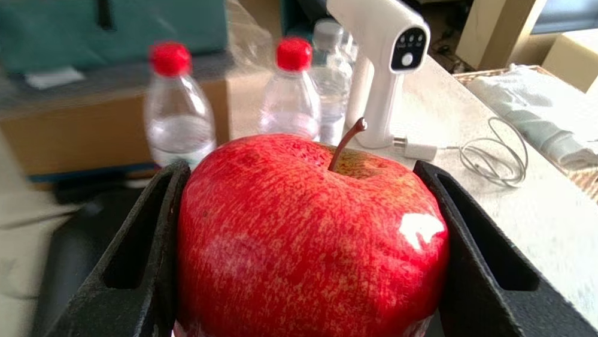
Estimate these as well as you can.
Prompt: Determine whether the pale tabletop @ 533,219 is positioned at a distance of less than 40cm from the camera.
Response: no

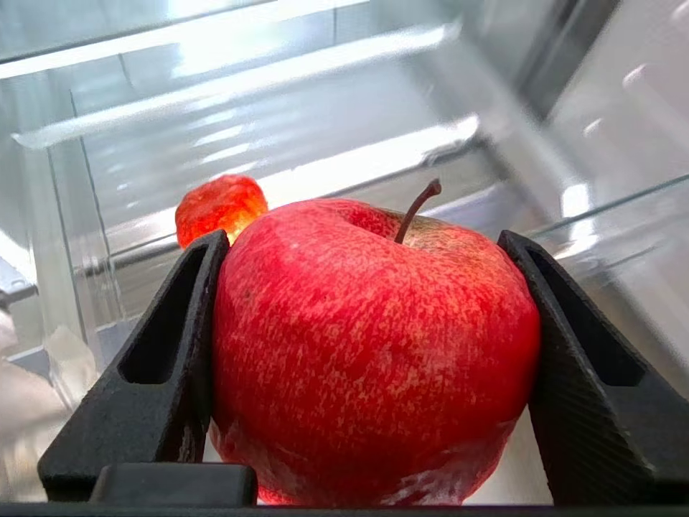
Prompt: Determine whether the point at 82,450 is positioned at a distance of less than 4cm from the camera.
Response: no

